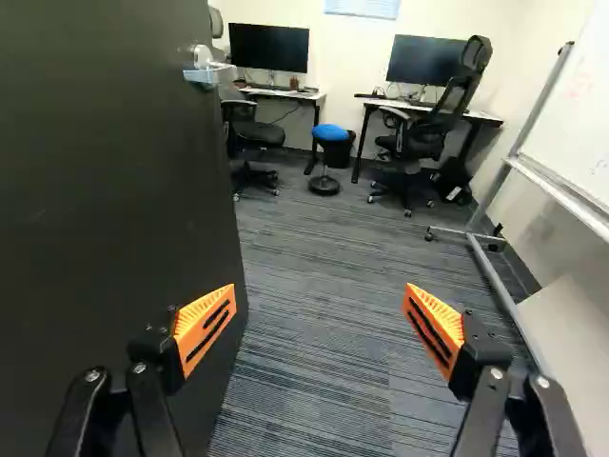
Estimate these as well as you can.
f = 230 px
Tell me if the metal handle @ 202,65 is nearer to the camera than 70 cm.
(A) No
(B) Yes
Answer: (B)
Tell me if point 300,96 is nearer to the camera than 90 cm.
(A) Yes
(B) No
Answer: (B)
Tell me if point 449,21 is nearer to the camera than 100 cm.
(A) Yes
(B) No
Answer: (B)
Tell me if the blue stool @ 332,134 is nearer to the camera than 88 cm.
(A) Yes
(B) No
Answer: (B)
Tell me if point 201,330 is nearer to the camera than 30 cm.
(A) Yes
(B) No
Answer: (A)
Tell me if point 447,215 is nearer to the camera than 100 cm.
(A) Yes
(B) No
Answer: (B)
